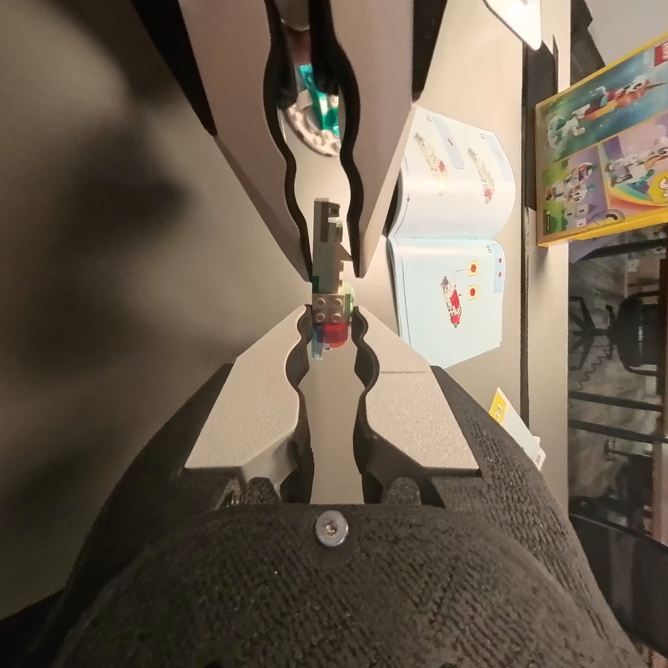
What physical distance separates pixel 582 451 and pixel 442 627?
152.51 inches

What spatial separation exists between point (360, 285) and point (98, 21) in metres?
0.191

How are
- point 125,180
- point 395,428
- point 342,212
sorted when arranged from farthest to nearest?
1. point 342,212
2. point 125,180
3. point 395,428

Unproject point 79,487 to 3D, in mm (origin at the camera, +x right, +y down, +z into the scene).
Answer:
(-115, 69, 126)

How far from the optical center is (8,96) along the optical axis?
4.48 inches

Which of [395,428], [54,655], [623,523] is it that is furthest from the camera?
[623,523]

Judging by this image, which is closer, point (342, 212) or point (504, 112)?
point (342, 212)

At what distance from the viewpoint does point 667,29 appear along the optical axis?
2.587 m

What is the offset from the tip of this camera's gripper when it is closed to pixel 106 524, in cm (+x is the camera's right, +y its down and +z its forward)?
(-4.4, 5.1, -9.9)

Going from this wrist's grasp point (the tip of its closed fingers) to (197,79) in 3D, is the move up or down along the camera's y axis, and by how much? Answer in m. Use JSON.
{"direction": "up", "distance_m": 0.067}

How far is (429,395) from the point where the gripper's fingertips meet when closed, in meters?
0.082

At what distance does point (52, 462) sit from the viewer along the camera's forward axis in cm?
12.2

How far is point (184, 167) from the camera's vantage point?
150 mm

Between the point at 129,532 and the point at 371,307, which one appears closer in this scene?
the point at 129,532

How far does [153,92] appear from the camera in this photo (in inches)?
5.60

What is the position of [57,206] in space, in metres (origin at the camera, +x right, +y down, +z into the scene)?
(-0.121, -0.056, 0.123)

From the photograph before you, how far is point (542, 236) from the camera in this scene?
396mm

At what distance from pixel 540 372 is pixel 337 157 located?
0.409 meters

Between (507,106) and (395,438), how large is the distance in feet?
1.529

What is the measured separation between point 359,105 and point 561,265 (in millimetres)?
513

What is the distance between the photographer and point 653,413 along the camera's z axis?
4.509 metres

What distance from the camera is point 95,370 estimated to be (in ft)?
0.425

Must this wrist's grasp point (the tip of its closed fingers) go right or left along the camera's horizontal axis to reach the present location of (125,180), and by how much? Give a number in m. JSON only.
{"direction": "left", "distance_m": 0.101}

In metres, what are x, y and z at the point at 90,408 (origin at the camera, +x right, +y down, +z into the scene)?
(-0.112, 0.034, 0.129)

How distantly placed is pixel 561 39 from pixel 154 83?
0.651 m

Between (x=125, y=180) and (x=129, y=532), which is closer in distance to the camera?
(x=129, y=532)

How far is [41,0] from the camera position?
11.9 cm
